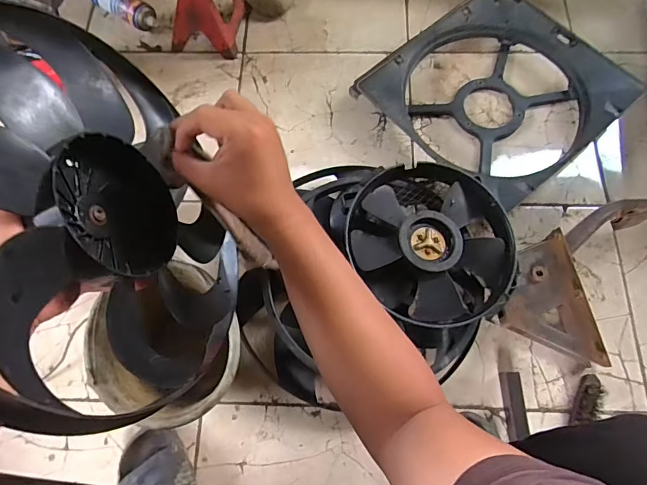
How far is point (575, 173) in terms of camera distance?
35.40 inches

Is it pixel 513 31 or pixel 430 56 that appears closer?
pixel 513 31

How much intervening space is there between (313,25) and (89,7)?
21.37 inches

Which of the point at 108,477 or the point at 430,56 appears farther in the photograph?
the point at 430,56

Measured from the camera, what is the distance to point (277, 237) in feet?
1.304

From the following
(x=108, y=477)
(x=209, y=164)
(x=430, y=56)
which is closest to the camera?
(x=209, y=164)

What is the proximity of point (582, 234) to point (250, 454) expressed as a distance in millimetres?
731

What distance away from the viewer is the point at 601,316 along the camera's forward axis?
30.63 inches

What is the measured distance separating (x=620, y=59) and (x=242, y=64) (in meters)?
0.864

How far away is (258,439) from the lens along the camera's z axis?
2.471ft

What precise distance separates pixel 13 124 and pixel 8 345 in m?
0.173

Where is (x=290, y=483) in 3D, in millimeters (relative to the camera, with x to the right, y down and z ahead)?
(-56, 409, 726)

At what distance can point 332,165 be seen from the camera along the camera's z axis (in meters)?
0.902

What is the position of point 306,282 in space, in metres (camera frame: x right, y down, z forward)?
(-0.016, 0.038, 0.405)

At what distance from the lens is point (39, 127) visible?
35.5cm

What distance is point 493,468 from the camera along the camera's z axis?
304mm

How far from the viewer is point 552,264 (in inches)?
29.55

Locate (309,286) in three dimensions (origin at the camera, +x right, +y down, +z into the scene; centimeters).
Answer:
(-1.3, 4.2, 40.4)

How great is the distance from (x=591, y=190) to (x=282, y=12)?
807 mm

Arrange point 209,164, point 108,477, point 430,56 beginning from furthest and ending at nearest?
1. point 430,56
2. point 108,477
3. point 209,164

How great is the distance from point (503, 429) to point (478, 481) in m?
0.486

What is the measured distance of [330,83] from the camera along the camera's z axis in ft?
3.210

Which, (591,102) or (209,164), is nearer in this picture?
(209,164)
